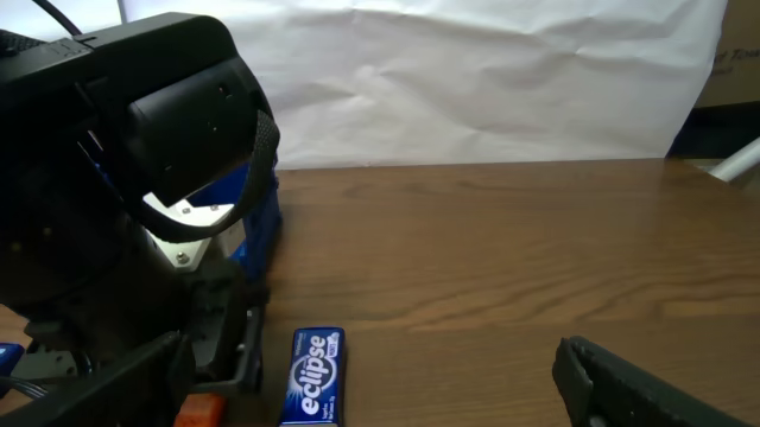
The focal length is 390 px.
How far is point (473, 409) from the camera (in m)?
0.264
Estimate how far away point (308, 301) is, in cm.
35.9
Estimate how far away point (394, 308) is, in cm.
35.0
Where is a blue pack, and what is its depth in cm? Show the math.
Pixel: (316, 374)
Edge pixels: (288, 375), (343, 378)
Apparent size = √((343 - 288)² + (378 - 375)²) = 55 px
True size ≈ 3.7 cm
Depth = focal length × true size / apparent size = 390 × 3.7 / 55 = 26.2 cm
